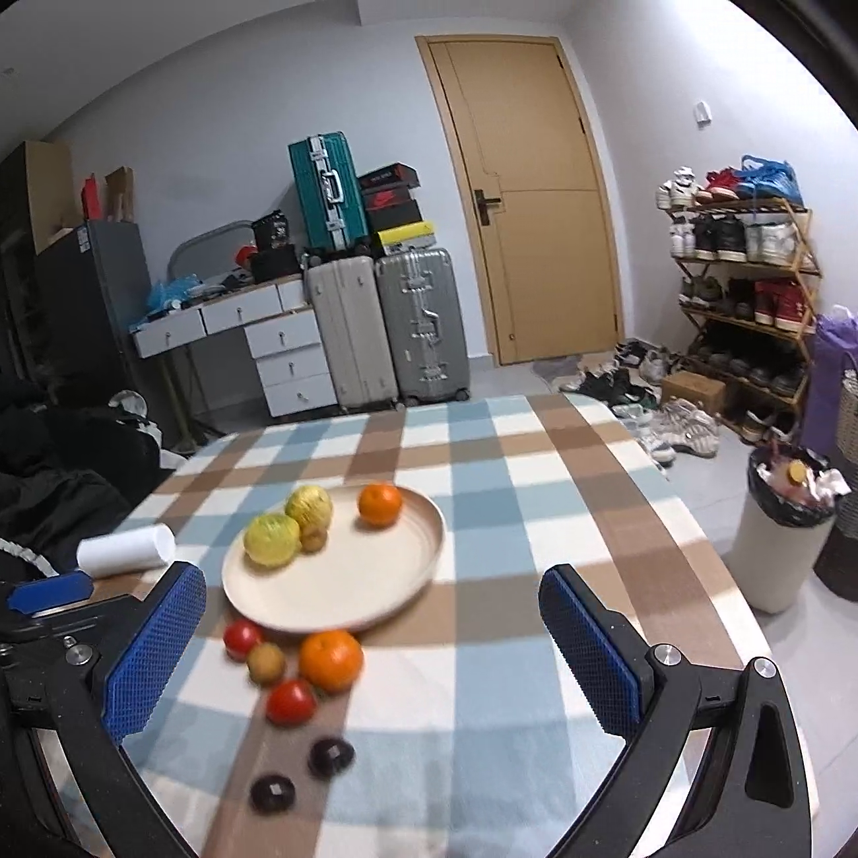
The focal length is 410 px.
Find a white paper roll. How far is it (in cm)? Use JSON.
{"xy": [127, 548], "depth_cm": 39.2}
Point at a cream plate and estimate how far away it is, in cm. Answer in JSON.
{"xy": [354, 581], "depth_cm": 34.1}
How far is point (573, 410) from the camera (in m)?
0.558
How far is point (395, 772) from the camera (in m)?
0.181
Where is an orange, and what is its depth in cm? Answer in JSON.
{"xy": [380, 503], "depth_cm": 38.7}
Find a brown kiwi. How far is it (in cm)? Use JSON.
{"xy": [266, 662], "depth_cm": 25.0}
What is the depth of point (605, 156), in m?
1.704
